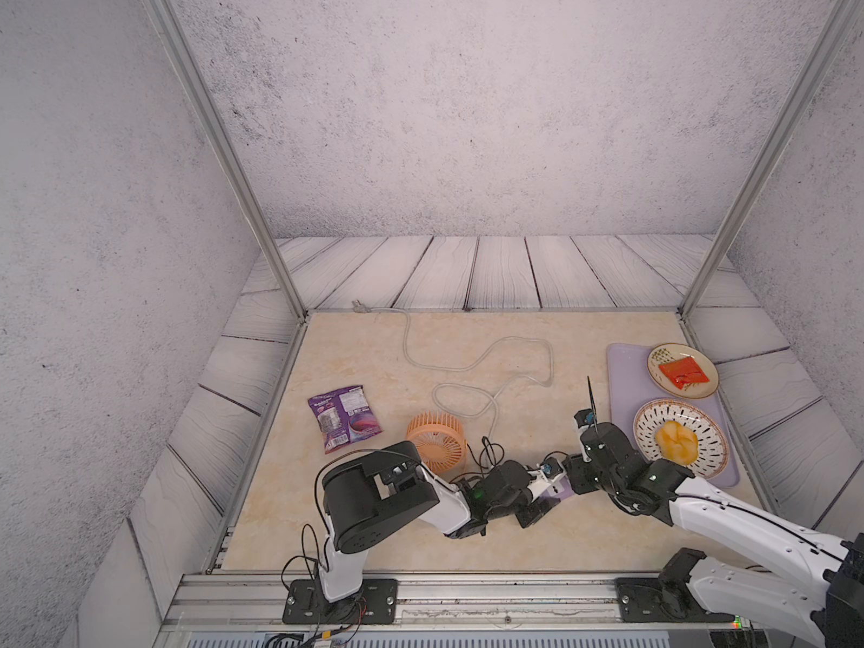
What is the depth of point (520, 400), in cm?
103.4
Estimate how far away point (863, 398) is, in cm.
71.4
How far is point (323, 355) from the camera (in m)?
1.135
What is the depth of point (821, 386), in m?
0.797
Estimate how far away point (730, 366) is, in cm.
107.3
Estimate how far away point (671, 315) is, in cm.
123.4
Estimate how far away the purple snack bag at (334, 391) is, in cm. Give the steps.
Edges: (307, 398), (361, 384)
Actual size: about 13.4 cm
Size in the image = sqrt((361 - 307)^2 + (398 - 384)^2) = 56 px
Focal length: about 410 px
Distance from the camera = focal length * actual size / size in the image = 410 * 13.4 / 56 = 98.1 cm
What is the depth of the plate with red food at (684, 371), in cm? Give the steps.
Edges: (649, 371), (718, 371)
Actual size: about 16.9 cm
Size in the image = 718 - 649 = 69 px
Distance from the camera = focal length * actual size / size in the image = 410 * 16.9 / 69 = 100.4 cm
